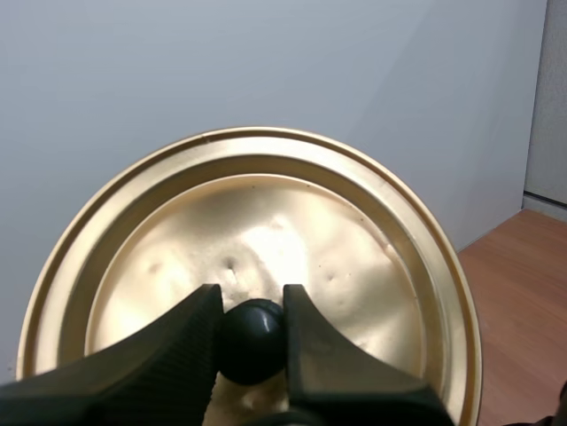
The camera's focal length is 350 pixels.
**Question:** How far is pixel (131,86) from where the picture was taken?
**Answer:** 30.4 centimeters

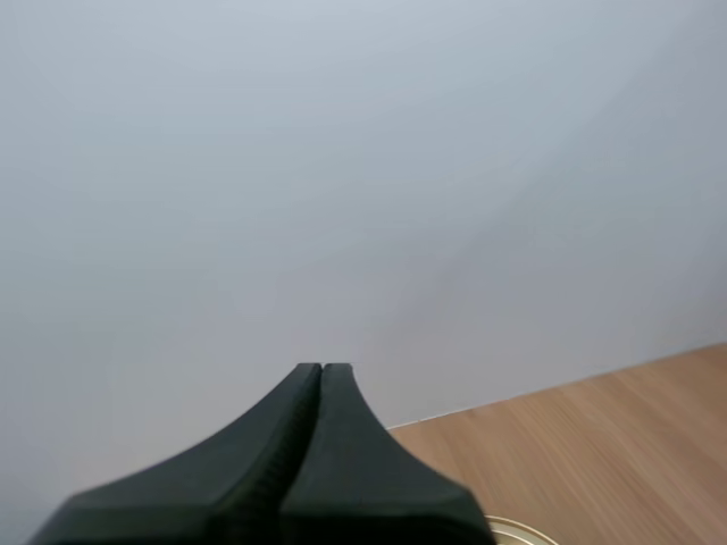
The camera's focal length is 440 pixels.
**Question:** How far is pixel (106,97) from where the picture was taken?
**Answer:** 36.9 centimeters

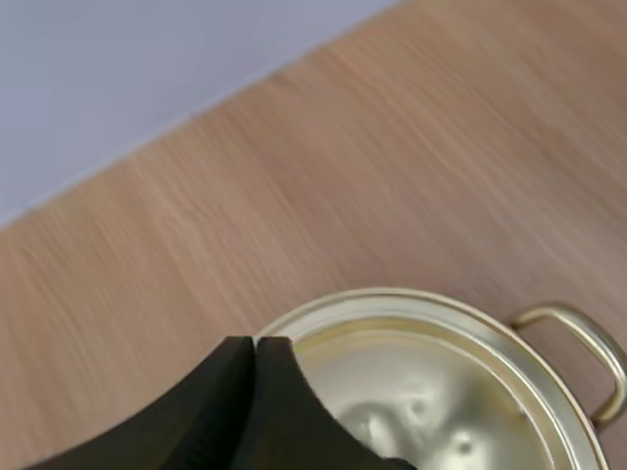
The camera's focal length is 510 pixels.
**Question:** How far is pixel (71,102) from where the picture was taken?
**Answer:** 32.4 centimeters

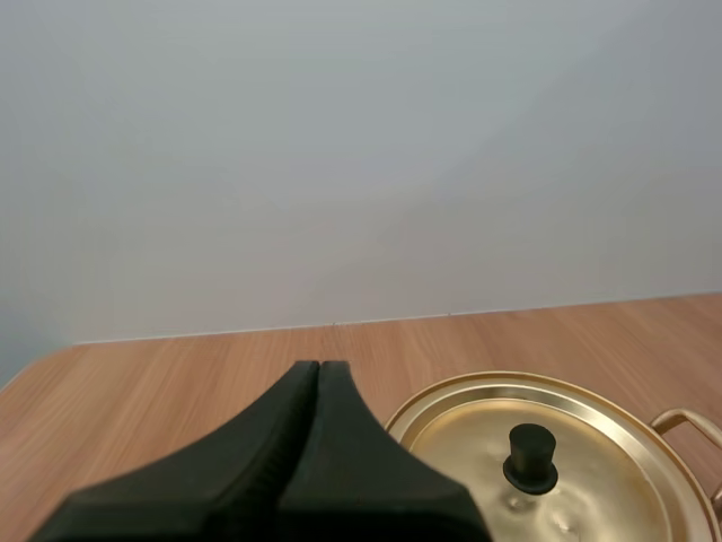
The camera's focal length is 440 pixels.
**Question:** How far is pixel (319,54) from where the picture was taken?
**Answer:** 39.3 centimeters

